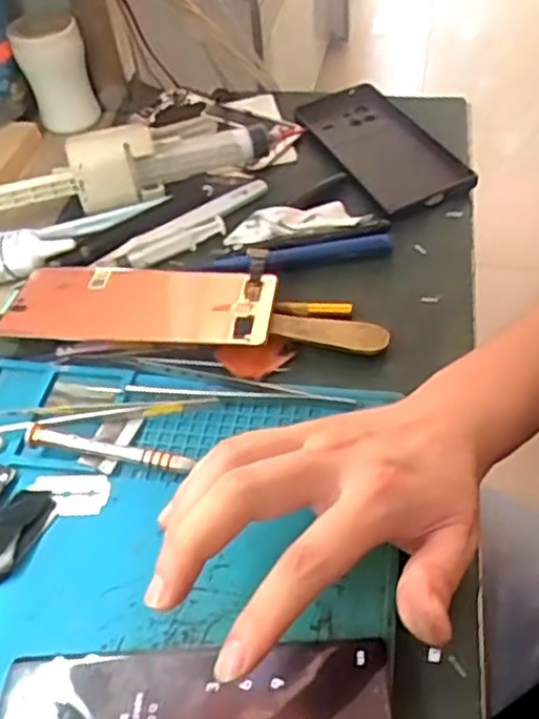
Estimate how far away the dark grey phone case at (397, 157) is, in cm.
55.4
